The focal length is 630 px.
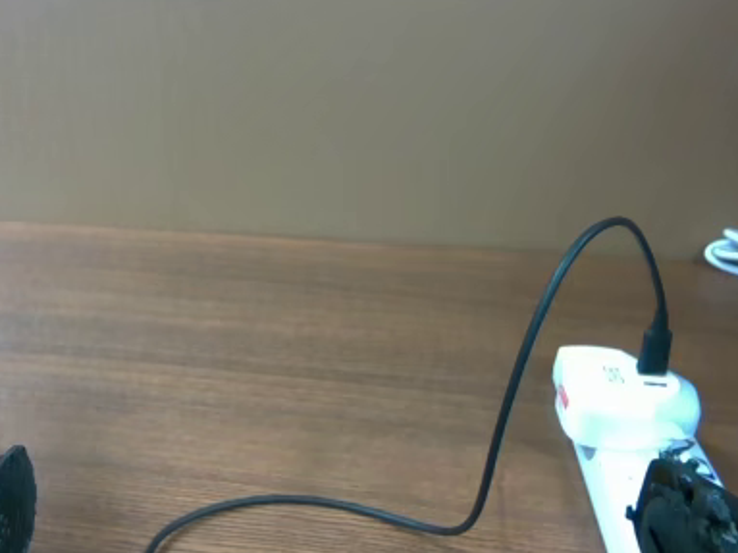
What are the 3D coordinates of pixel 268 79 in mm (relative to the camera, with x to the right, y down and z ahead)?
(-94, -184, 574)

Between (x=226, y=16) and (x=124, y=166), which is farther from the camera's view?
(x=124, y=166)

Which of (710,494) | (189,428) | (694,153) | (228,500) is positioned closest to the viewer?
(710,494)

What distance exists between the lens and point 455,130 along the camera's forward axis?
0.589 meters

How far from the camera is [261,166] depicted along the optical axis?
0.614m

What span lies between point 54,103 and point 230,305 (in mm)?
285

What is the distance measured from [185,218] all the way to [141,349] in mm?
225

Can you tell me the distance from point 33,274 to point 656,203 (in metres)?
0.586

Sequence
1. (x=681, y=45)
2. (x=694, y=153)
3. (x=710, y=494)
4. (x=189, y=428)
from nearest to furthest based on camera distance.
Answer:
1. (x=710, y=494)
2. (x=189, y=428)
3. (x=681, y=45)
4. (x=694, y=153)

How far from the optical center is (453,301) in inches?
21.17

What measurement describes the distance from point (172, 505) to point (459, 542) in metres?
0.148

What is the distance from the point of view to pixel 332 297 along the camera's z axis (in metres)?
0.534

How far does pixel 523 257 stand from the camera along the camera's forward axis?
2.051 ft

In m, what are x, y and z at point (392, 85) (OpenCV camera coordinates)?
(0.021, -0.176, 0.572)

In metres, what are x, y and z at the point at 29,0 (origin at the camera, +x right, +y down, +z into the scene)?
(-0.312, -0.253, 0.548)

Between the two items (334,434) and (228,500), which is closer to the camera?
(228,500)

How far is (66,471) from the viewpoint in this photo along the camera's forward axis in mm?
341

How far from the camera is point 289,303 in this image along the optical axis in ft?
1.706

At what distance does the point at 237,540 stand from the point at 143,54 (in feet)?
1.476

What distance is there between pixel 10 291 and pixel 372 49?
37.9 cm

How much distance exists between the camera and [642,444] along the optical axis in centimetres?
33.7

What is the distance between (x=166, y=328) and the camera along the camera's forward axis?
1.563 feet

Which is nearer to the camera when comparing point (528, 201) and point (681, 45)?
point (681, 45)
